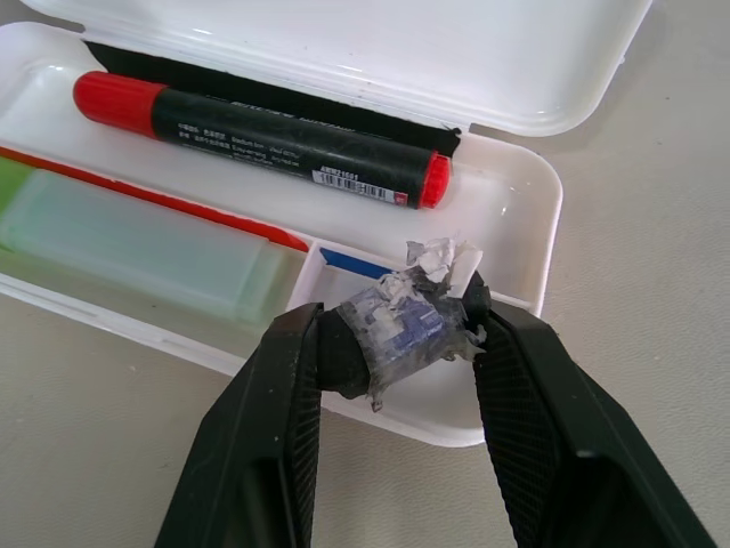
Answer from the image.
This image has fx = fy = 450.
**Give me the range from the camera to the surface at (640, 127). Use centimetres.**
15.8 cm

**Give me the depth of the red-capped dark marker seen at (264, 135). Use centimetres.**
13.7 cm

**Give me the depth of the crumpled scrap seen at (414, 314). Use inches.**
3.3 in

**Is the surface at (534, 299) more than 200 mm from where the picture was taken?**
no

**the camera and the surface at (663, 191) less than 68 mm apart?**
no

